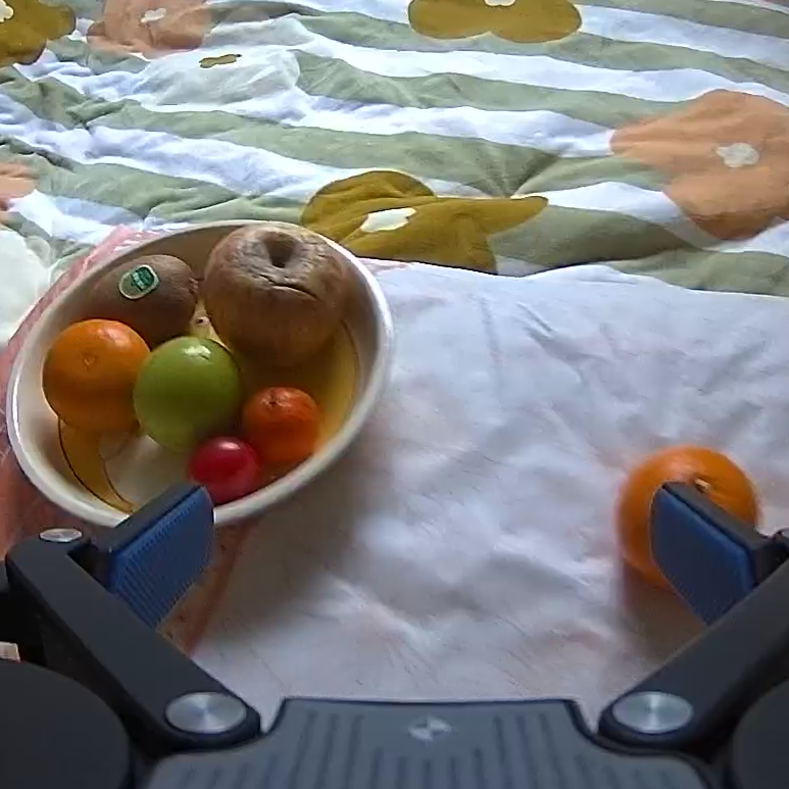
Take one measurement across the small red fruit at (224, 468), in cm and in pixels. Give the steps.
True span ~ 2.8 cm
Opposite edges: (210, 439), (239, 498)
Apparent span = sqrt((239 - 210)**2 + (498 - 439)**2) = 66 px
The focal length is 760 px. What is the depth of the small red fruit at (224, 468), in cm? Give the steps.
Distance from the camera = focal length * true span / apparent span = 760 * 2.8 / 66 = 32.2 cm
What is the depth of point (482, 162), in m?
0.84
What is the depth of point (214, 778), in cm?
4.9
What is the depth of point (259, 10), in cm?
111.9
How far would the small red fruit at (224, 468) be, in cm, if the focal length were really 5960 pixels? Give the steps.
Distance from the camera = focal length * true span / apparent span = 5960 * 2.8 / 66 = 252.8 cm
